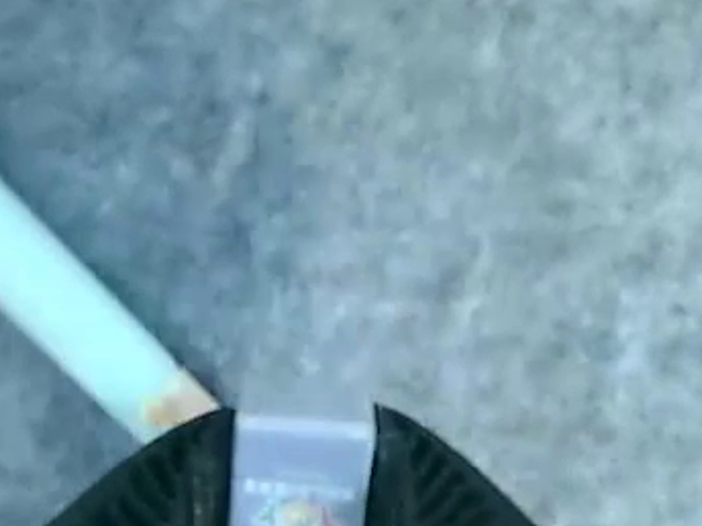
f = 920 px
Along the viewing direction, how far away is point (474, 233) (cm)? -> roughly 13.4 cm
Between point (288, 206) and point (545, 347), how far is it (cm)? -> roughly 4.6 cm
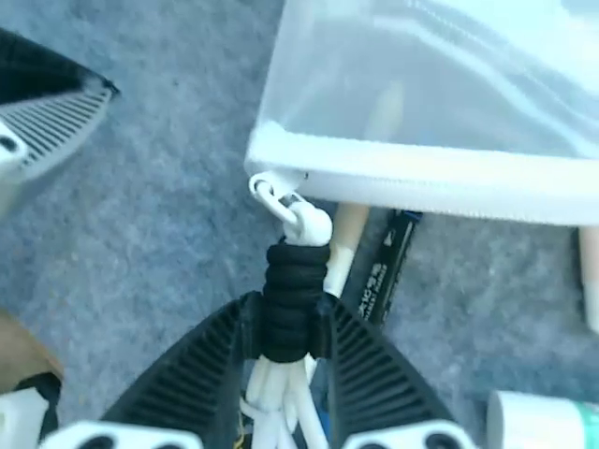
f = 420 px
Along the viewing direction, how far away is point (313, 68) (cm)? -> roughly 16.6 cm
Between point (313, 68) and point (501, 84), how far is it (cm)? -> roughly 7.1 cm
